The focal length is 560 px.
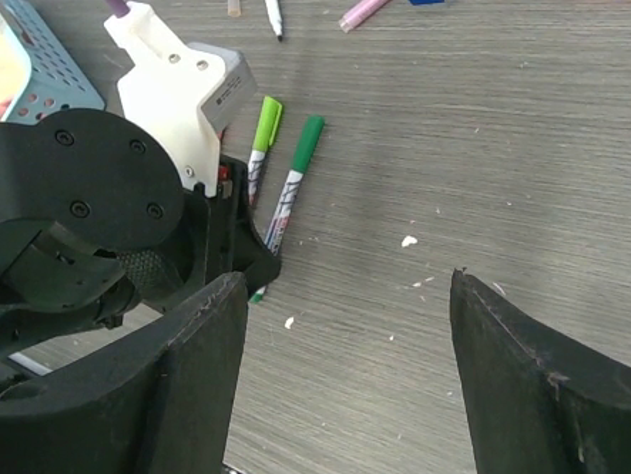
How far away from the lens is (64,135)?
0.19m

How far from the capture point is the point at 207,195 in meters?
0.29

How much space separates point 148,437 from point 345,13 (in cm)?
37.3

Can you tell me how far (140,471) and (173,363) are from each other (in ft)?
0.06

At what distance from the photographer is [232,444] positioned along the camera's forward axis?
42.0 centimetres

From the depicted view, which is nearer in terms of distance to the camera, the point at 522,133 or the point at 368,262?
the point at 522,133

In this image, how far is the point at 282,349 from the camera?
0.40 meters

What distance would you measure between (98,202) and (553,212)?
0.24 meters

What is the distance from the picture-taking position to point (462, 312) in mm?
129

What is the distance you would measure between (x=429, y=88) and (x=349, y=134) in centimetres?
6.4

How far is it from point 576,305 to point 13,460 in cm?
30.4

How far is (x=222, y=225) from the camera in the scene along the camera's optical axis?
12.08 inches

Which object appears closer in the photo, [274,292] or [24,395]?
[24,395]

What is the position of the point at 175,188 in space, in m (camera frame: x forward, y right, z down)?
(0.217, -0.053, -0.019)

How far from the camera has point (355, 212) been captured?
381 millimetres

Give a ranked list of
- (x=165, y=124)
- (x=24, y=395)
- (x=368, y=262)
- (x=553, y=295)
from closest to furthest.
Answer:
1. (x=24, y=395)
2. (x=165, y=124)
3. (x=553, y=295)
4. (x=368, y=262)

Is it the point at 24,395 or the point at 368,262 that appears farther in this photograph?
the point at 368,262

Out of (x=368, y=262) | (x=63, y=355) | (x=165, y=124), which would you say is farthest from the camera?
(x=63, y=355)

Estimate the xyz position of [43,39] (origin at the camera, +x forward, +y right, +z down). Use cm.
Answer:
(53.6, -25.7, -18.8)

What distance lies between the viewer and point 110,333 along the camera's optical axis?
50.0 cm

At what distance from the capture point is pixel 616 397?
6.4 cm

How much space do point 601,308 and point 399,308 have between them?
0.12 meters

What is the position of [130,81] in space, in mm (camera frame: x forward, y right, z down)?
(284, -93, -78)
